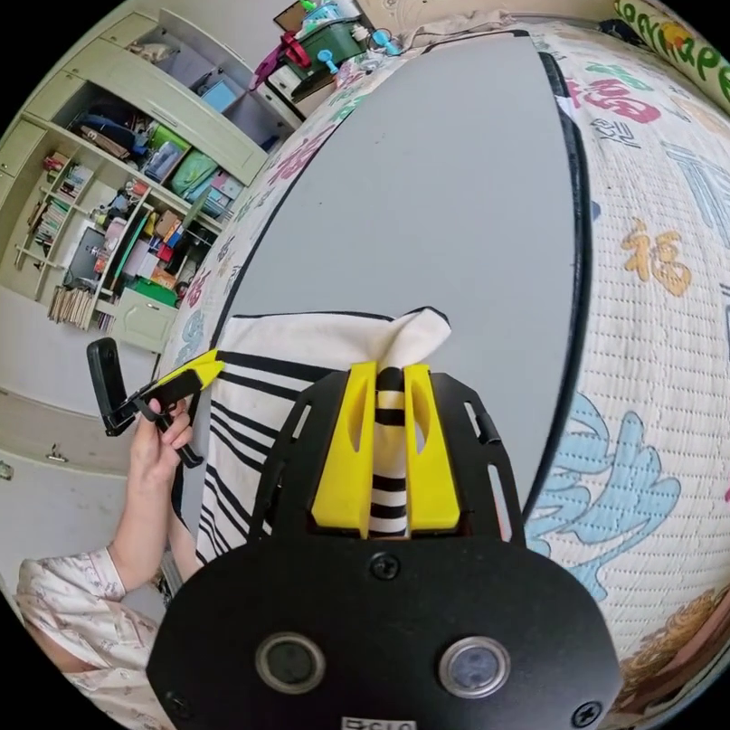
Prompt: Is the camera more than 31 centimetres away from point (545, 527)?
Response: No

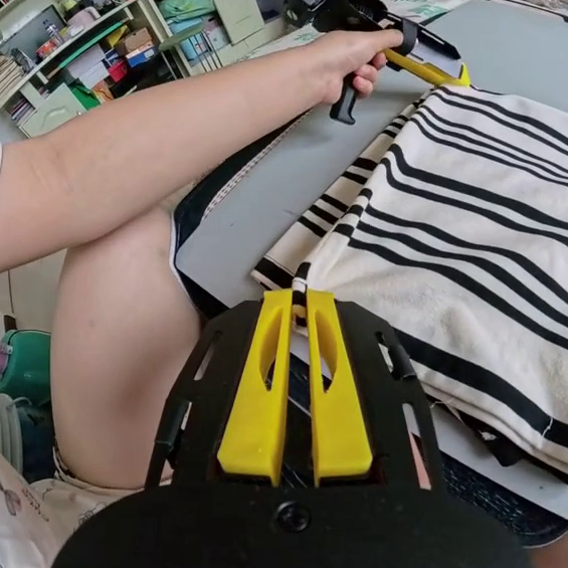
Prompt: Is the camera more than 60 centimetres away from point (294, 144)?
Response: No

